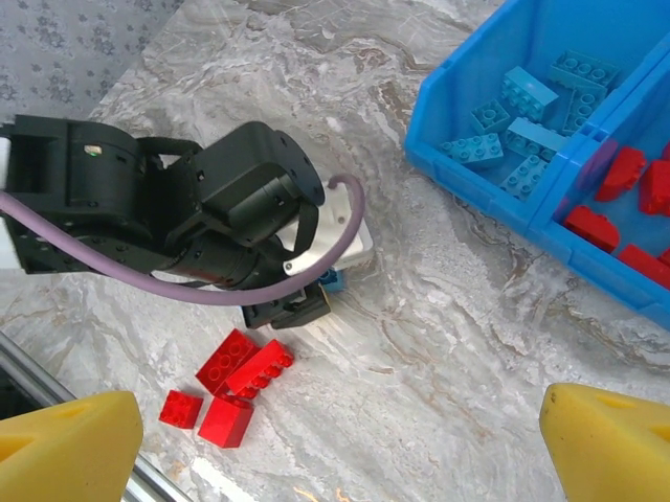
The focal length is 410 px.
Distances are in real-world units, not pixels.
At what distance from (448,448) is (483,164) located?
0.953 ft

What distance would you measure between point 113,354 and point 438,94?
0.467m

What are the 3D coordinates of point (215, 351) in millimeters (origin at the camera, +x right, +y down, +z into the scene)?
(-127, 105, 426)

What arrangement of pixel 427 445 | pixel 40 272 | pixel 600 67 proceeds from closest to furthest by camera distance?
pixel 40 272 → pixel 427 445 → pixel 600 67

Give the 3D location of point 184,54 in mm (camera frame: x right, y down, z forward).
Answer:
(-260, -337, 694)

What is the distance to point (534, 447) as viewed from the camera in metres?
0.341

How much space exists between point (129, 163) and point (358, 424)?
0.975 feet

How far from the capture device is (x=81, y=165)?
0.692 ft

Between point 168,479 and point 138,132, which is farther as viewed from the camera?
point 138,132

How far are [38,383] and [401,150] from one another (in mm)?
520

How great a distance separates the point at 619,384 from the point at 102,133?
429 mm

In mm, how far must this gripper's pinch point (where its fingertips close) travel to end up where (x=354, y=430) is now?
319

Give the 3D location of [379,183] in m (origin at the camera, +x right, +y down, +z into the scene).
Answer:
(0.051, -0.081, 0.488)

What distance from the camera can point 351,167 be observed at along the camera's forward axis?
0.507m

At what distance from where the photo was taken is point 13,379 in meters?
0.492

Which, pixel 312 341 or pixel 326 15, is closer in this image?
pixel 312 341

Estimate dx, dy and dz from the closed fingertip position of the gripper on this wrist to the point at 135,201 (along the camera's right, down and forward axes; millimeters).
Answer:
(-110, -63, 126)

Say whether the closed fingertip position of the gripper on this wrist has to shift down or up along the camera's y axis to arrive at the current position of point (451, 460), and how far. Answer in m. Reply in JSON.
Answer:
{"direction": "down", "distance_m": 0.147}

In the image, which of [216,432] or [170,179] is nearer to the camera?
[170,179]

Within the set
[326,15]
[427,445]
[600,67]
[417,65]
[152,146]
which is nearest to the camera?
[152,146]

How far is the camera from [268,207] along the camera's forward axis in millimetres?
249

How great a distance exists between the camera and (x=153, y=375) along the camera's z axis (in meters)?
0.460

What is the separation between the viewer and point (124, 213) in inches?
8.23

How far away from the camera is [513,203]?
1.227ft

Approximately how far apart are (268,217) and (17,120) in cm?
13.9

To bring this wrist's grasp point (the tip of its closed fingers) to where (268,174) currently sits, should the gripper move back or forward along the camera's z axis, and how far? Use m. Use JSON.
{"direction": "forward", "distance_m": 0.141}

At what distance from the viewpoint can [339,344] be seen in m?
0.420
